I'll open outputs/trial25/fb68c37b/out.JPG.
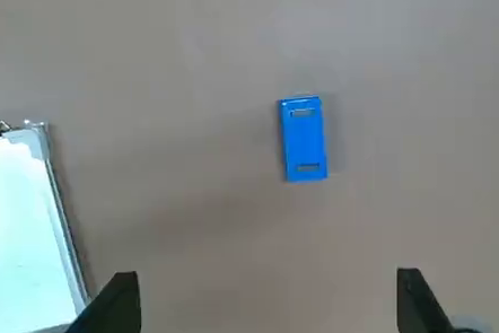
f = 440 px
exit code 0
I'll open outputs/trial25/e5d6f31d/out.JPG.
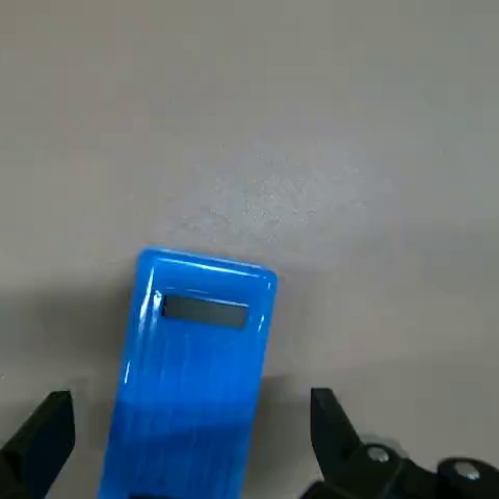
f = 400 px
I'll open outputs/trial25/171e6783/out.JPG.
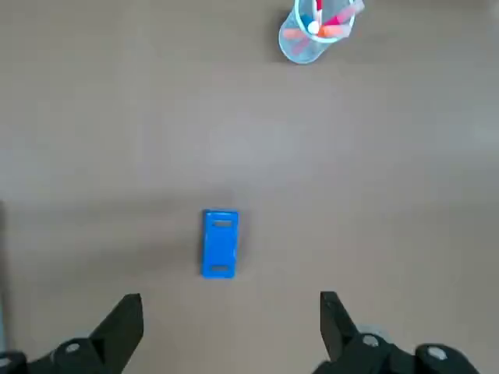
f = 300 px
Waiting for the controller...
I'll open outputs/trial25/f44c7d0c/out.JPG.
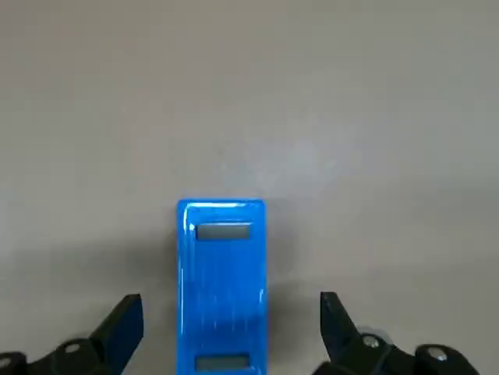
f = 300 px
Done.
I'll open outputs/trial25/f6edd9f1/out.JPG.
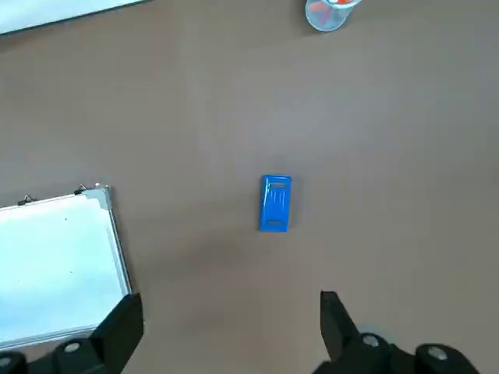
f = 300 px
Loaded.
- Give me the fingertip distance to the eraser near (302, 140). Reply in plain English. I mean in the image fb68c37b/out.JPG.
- The gap between the jaw tips and the eraser near (302, 140) is about 401 mm.
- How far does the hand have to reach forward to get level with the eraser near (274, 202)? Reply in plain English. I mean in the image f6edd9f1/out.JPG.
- Along where the gripper points, the separation between its tips and the eraser near (274, 202) is 413 mm.
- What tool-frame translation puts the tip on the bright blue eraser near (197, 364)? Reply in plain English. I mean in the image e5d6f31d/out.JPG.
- Relative to the gripper's fingertips, the bright blue eraser near (197, 364) is positioned 2 mm right, 17 mm up and 15 mm back.
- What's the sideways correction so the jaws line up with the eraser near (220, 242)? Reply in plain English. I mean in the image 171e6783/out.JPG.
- The lateral shift required before the jaws line up with the eraser near (220, 242) is 40 mm left.
